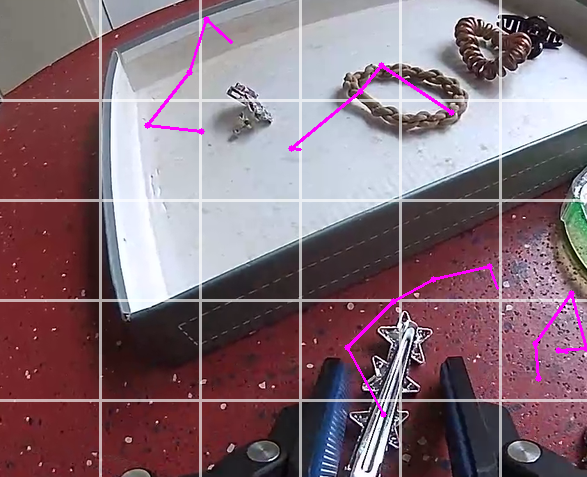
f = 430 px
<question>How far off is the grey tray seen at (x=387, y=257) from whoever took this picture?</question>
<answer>5.5 inches.</answer>
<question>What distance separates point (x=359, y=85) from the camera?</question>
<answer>8.2 inches.</answer>
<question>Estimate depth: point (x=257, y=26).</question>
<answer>10.5 inches.</answer>
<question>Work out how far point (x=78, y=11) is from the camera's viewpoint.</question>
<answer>28.6 inches.</answer>
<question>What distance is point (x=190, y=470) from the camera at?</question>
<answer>4.8 inches.</answer>
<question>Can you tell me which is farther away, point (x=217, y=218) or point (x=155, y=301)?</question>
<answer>Point (x=217, y=218).</answer>
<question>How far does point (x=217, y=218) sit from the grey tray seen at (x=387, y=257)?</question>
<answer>2.9 inches.</answer>
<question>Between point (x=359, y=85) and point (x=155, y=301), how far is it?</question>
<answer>5.6 inches.</answer>
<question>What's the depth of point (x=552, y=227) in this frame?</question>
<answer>5.7 inches.</answer>
